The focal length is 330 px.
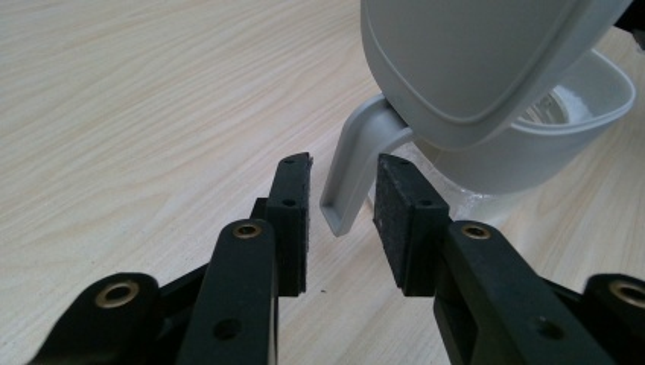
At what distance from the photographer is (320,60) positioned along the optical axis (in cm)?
29.0

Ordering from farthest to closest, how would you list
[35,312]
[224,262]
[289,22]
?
[289,22] > [35,312] > [224,262]

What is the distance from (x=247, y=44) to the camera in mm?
292

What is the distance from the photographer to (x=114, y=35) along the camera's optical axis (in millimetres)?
280

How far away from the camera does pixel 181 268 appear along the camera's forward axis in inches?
6.72

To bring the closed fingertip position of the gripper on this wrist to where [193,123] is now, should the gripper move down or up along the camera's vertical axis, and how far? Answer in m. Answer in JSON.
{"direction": "up", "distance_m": 0.049}

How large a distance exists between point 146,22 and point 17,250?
222mm

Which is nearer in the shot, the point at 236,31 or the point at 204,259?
the point at 204,259

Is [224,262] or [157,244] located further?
[157,244]

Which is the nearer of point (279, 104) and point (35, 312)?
point (35, 312)

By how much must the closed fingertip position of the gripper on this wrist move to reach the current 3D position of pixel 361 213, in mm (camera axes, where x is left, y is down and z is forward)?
(-14, 11, 88)

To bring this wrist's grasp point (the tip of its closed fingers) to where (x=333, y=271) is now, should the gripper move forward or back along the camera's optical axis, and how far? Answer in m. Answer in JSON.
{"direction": "forward", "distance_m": 0.065}

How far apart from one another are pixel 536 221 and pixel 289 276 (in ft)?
0.635

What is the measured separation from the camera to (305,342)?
0.157 metres

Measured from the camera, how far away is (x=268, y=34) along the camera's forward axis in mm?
305

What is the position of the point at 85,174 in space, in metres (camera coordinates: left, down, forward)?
(0.143, -0.005, 0.198)

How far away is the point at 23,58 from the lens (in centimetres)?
25.1

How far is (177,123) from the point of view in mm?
229

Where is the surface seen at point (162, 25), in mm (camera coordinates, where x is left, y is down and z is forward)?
(145, -143, 296)

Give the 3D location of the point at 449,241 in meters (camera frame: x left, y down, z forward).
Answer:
(-0.028, 0.013, 0.072)

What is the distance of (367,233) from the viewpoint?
0.638ft

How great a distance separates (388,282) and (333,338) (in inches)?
1.64

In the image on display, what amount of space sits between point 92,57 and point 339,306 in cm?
26.9

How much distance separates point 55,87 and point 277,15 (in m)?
0.198

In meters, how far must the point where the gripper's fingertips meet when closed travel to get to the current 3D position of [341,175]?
0.035

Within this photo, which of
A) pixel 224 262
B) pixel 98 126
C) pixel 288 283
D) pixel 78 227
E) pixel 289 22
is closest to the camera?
pixel 224 262

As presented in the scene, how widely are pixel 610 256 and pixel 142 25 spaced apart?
1.306 feet
